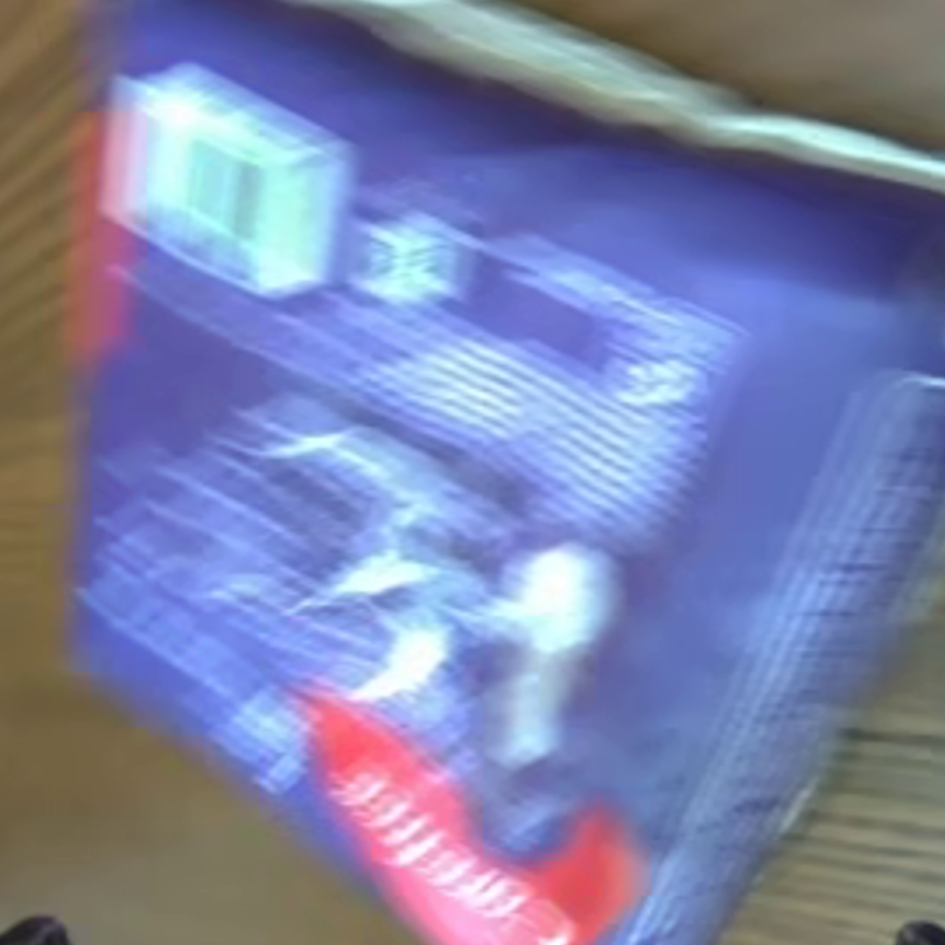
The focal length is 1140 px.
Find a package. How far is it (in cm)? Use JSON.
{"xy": [565, 344], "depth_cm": 12.3}
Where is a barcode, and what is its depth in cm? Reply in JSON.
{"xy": [239, 187], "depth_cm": 14.2}
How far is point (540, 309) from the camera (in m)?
0.123
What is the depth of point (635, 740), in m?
0.134
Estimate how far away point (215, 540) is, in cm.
16.6
